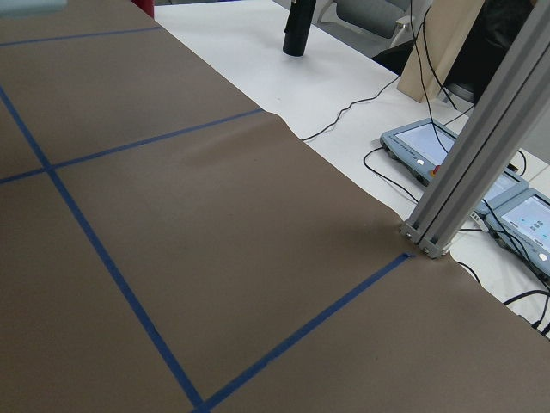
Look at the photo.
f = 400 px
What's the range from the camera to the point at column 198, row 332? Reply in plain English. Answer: From the viewpoint of this photo, the point at column 198, row 332 is 43.2 cm away.
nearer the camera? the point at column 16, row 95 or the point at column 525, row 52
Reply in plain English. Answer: Weighing the point at column 16, row 95 against the point at column 525, row 52 for camera distance, the nearer is the point at column 525, row 52.
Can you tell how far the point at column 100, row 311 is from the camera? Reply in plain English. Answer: The point at column 100, row 311 is at a depth of 42.7 cm.
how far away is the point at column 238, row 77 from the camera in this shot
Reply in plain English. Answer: The distance between the lens and the point at column 238, row 77 is 109.4 cm.
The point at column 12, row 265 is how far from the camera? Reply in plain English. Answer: The point at column 12, row 265 has a depth from the camera of 44.7 cm.
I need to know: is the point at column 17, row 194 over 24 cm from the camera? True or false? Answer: true
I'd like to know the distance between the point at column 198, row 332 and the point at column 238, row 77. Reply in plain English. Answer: Between the point at column 198, row 332 and the point at column 238, row 77, the distance is 82.5 cm.
